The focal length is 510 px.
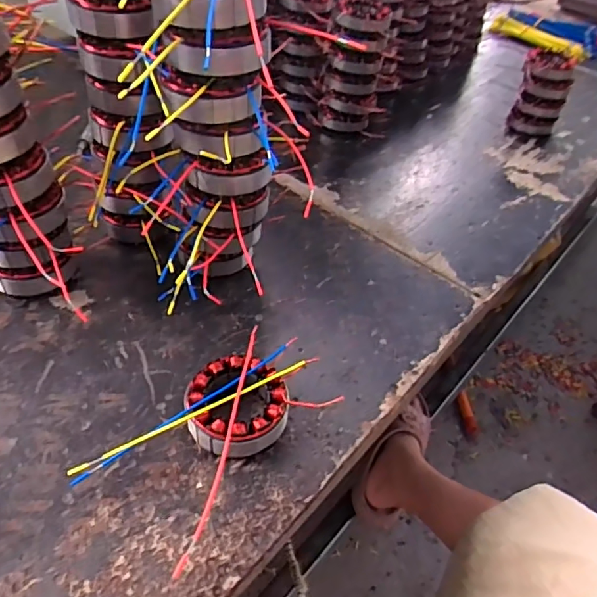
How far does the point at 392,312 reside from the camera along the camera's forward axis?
1.892ft

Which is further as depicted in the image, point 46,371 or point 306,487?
point 46,371

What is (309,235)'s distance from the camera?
25.79 inches

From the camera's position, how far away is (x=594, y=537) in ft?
1.656

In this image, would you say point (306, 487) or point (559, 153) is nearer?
point (306, 487)

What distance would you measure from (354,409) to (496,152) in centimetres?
62.0

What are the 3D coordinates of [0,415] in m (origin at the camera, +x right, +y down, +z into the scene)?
(-0.257, 0.101, 0.438)

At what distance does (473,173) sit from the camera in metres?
0.823

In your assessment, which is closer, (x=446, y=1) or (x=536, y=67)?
(x=536, y=67)

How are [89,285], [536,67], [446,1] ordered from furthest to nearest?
[446,1], [536,67], [89,285]

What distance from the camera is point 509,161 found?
857 mm

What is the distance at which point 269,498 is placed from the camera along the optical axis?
1.338ft

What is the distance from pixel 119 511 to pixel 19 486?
0.082 metres

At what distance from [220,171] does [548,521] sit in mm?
503

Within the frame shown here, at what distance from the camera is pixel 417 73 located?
107.7 cm

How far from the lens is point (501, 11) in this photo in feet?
4.339

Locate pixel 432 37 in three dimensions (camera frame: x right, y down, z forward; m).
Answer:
(0.278, -0.539, 1.051)

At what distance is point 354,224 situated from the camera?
2.231 feet

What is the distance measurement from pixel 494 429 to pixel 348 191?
66.4cm

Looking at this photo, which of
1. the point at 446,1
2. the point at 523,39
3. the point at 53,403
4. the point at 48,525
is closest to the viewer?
the point at 48,525

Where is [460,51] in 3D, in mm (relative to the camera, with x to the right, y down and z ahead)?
(368, -561, 1156)

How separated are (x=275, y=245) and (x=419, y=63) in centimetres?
65.9

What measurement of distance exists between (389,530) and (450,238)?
574 millimetres
